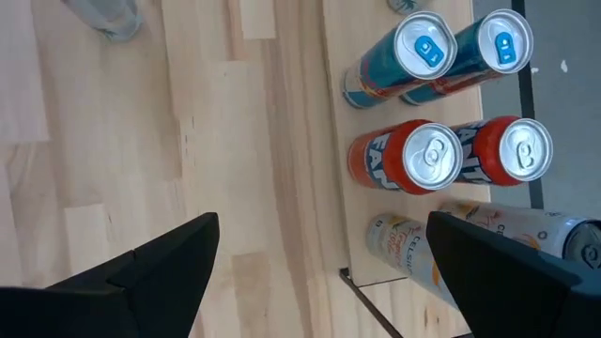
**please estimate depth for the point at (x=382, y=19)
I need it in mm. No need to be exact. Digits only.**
369

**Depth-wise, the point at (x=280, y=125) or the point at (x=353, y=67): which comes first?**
point at (x=353, y=67)

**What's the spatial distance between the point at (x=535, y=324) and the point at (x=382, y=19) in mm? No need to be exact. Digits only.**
377

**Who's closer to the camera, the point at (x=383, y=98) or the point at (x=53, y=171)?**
point at (x=383, y=98)

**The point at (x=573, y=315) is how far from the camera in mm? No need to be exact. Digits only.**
57

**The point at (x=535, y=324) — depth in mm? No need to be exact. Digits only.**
65

